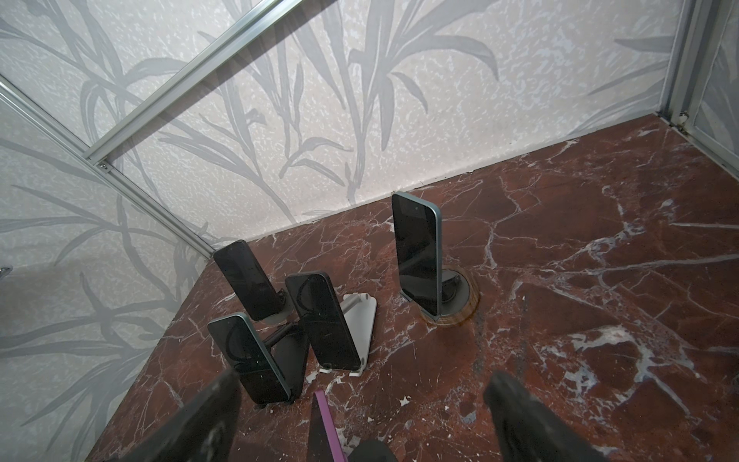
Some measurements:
camera frame (x forward, y left, z up): where is the phone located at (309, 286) relative to the fingertip point, in centimetres? -> (24.4, 6.5, -1.5)
